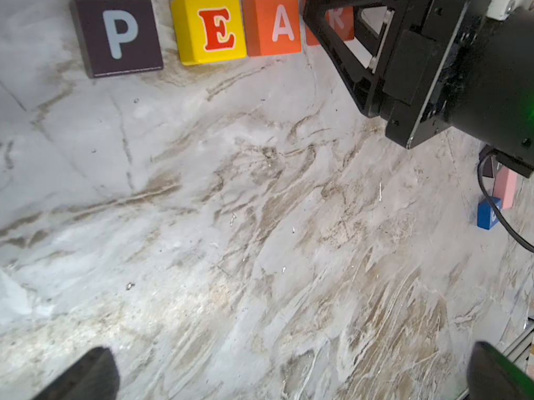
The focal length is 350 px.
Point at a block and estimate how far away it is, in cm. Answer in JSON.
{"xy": [205, 13], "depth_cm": 16.4}
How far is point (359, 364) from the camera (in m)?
0.33
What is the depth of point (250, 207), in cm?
22.3
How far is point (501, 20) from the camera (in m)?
0.15
